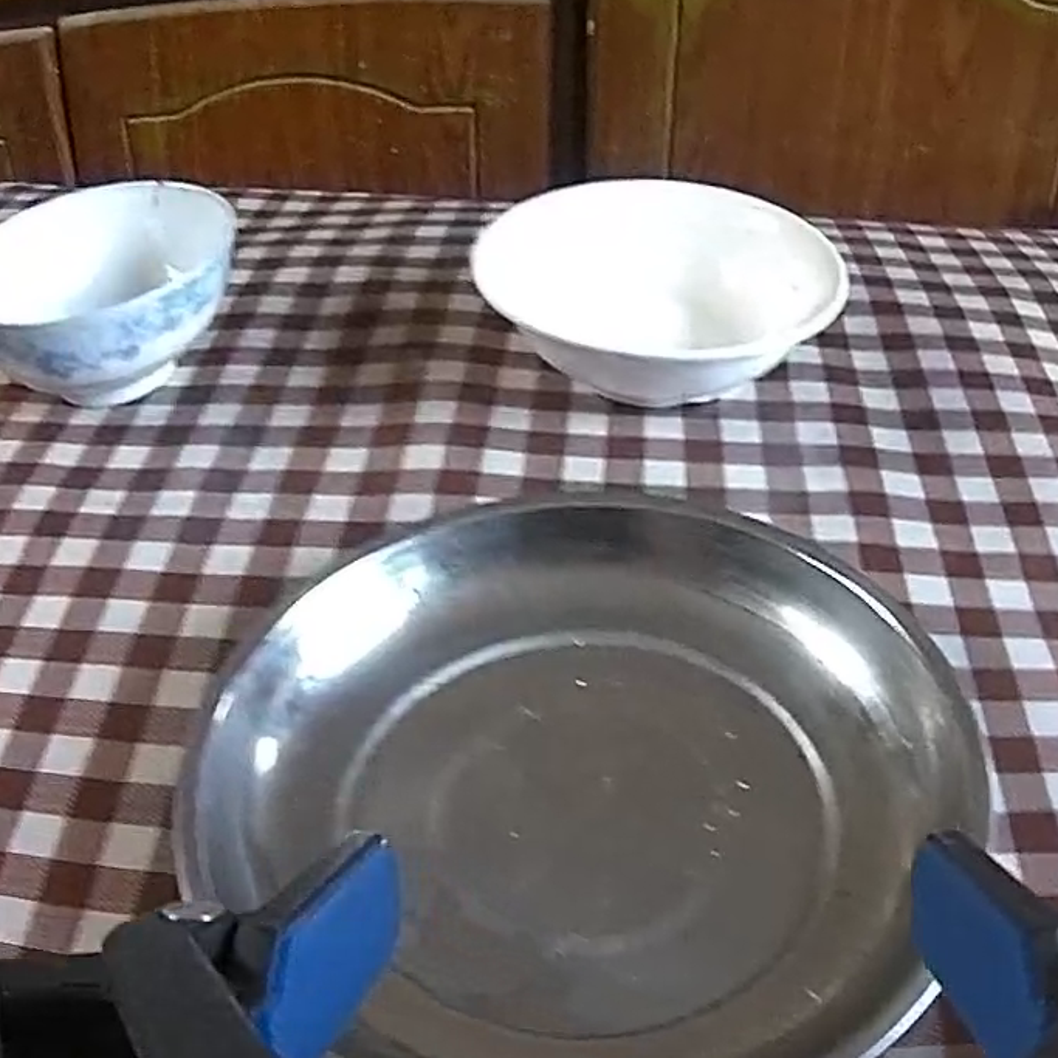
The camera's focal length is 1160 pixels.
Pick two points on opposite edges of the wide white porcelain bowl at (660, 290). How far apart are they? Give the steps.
True span: about 14.7 cm
Opposite edges: (479, 294), (851, 294)
Span in the image = 851 - 479 = 372 px
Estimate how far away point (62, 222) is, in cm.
46.5
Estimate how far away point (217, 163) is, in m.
0.756
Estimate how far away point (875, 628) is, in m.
0.338
